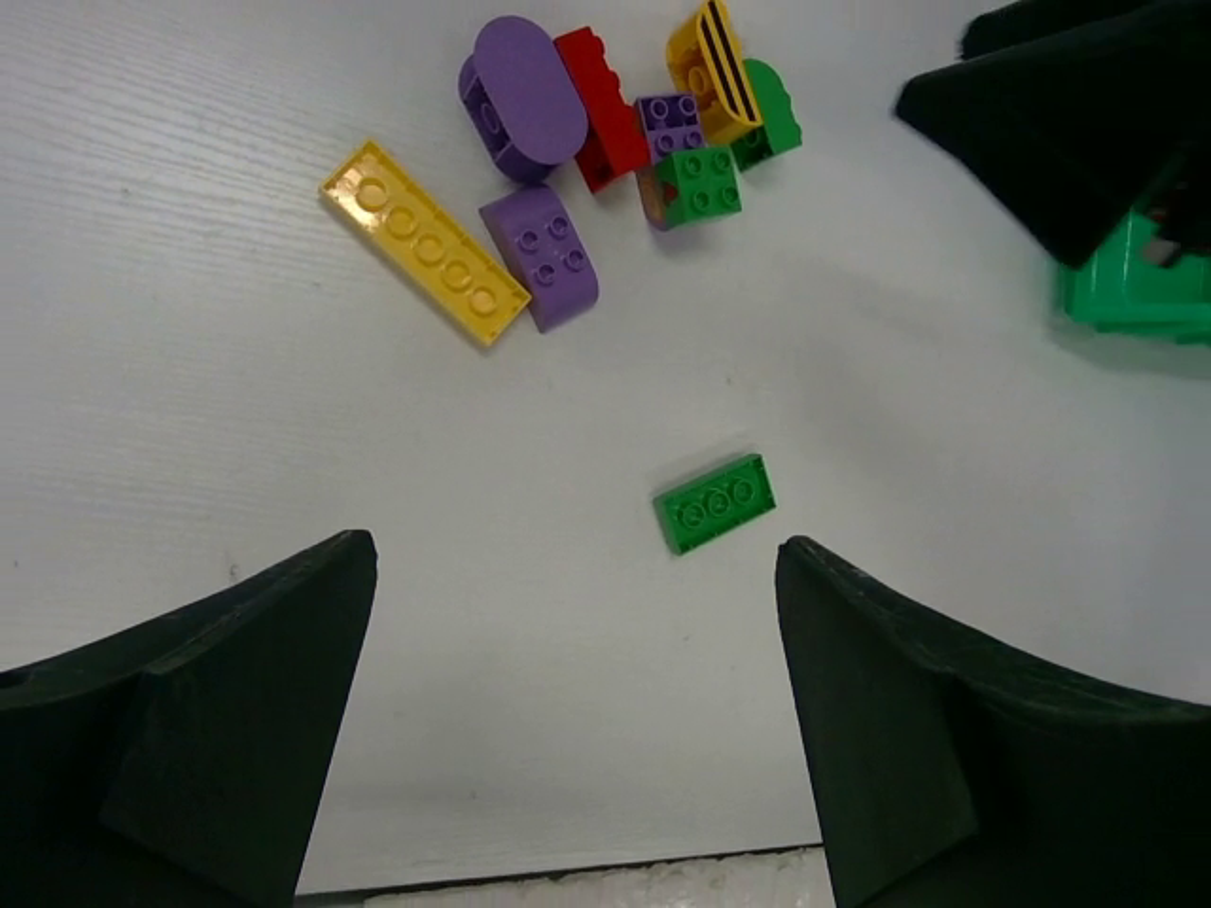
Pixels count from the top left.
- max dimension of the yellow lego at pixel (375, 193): 9 cm.
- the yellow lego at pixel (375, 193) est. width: 3 cm.
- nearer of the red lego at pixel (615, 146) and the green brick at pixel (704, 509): The red lego.
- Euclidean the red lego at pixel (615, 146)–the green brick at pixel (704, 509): 18 cm.
